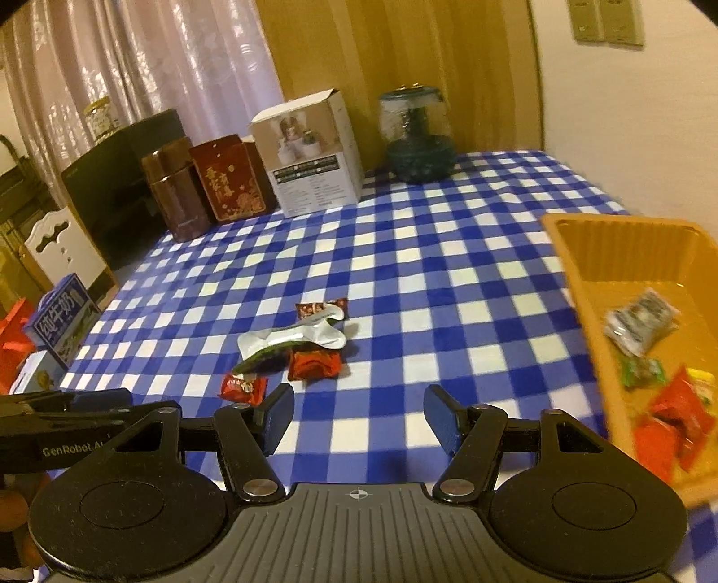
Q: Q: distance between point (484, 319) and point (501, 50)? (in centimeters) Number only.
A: 55.3
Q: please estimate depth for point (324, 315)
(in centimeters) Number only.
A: 31.1
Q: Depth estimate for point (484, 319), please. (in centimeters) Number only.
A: 28.9
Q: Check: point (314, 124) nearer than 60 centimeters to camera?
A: Yes.
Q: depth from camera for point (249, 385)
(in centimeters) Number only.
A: 28.1
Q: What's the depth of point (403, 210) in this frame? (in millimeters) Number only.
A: 479
